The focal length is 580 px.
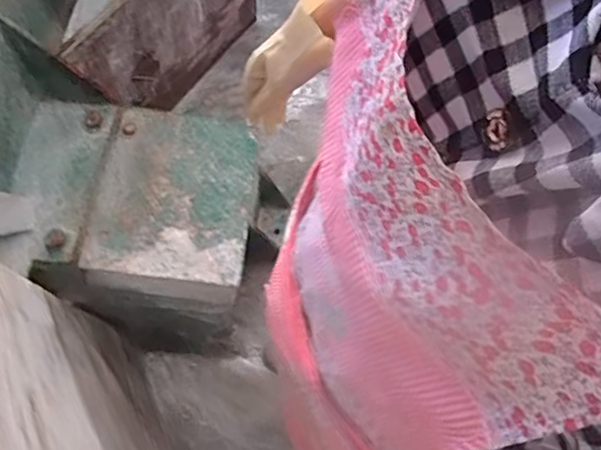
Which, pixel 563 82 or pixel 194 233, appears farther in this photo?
pixel 194 233

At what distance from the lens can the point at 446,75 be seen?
0.681 feet

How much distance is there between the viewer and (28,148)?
0.844 m

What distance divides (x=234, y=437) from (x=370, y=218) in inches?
39.49

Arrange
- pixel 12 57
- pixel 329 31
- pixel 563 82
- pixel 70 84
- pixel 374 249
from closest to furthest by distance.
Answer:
pixel 563 82
pixel 374 249
pixel 329 31
pixel 12 57
pixel 70 84

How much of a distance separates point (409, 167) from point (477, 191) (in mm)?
27

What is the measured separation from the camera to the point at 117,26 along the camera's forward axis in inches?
38.74

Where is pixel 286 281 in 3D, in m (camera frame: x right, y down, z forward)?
(-0.010, 0.042, 0.461)

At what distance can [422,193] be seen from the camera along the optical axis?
0.186m

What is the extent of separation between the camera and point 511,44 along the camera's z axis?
0.610 ft

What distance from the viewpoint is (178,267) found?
837 mm

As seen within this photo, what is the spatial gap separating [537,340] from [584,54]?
0.275 feet

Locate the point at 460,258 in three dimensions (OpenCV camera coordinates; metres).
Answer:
(0.051, 0.010, 0.187)

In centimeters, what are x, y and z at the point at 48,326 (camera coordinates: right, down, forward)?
(-31.8, 12.5, 76.4)

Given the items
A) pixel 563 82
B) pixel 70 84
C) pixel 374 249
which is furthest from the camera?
pixel 70 84

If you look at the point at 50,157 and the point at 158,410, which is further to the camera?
the point at 158,410

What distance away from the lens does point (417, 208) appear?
19.3 cm

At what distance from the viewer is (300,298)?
1.405 ft

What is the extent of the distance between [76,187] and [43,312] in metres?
0.178

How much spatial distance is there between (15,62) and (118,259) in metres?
0.304

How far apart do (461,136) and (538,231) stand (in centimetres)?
4.5

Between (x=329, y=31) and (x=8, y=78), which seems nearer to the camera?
(x=329, y=31)

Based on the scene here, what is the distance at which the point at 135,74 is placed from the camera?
3.682ft
